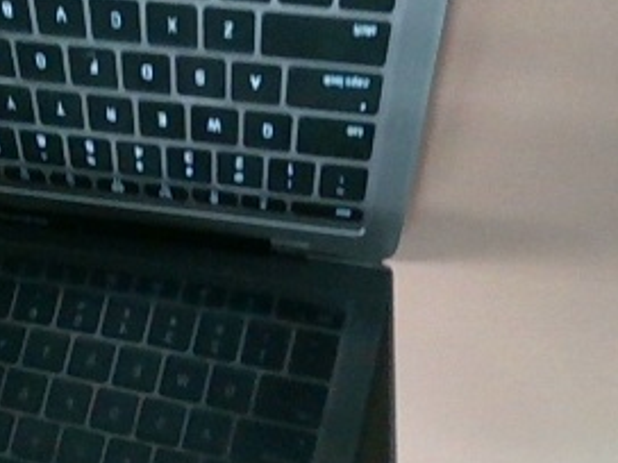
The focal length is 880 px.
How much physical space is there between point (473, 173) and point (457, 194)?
10 mm

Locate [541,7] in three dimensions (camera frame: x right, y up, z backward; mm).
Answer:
(70, 68, -283)

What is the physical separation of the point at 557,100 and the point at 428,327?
0.113 m

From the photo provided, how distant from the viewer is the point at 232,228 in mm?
340

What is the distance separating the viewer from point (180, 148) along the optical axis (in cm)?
31.9

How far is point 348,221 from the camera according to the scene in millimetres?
333

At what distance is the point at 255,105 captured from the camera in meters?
0.306

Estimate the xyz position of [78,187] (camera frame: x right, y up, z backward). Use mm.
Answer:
(-89, 17, -335)

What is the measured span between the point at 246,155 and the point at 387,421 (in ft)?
0.374

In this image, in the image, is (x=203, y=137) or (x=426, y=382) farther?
(x=426, y=382)

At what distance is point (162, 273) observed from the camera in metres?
0.312

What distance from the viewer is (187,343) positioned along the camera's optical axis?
0.269m

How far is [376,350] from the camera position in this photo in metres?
0.282

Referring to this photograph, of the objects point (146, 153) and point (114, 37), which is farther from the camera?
point (146, 153)

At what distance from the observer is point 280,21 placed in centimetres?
28.5

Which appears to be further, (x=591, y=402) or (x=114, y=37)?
(x=591, y=402)

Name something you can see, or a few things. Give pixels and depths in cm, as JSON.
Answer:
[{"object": "lid", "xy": [7, 418], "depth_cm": 23.9}]

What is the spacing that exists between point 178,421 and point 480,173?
0.479 feet
